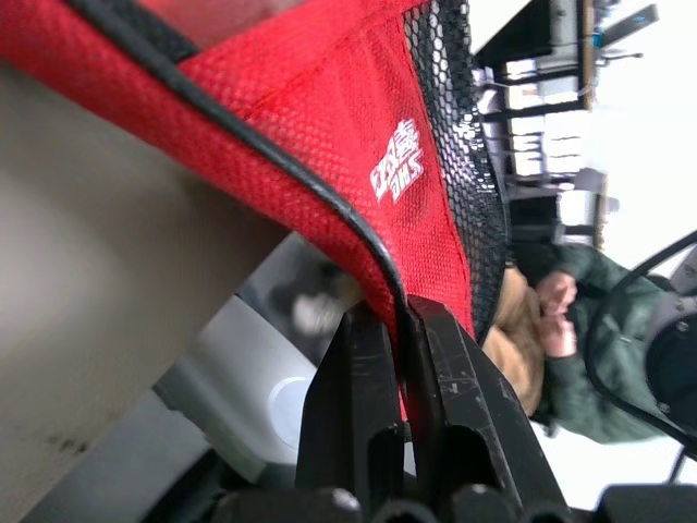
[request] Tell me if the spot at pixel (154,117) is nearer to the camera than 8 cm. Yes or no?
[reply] yes
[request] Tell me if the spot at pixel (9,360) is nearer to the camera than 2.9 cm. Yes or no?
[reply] no
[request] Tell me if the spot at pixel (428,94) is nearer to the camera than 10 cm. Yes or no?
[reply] no
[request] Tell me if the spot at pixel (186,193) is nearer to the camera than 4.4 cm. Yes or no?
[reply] no
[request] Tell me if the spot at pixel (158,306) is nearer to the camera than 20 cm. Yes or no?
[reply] yes
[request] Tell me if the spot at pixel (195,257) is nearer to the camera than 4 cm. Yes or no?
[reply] no
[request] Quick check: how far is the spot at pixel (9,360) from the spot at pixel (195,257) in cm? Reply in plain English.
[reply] Looks like 3.6 cm.
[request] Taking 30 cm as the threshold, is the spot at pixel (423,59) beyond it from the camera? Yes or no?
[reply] no
